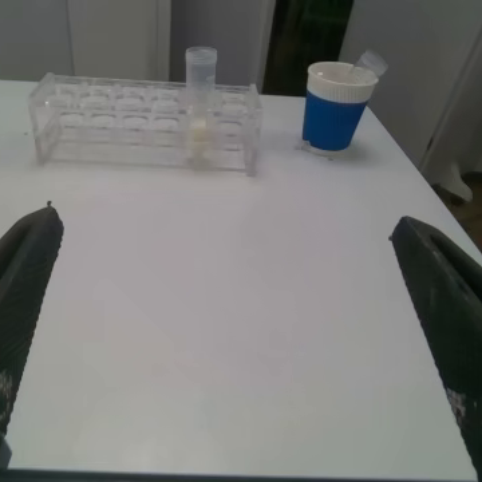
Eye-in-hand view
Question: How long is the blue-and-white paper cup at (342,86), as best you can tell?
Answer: 10.1 cm.

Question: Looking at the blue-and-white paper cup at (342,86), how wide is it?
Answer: 6.5 cm.

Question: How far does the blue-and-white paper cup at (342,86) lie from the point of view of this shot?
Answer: 46.2 cm.

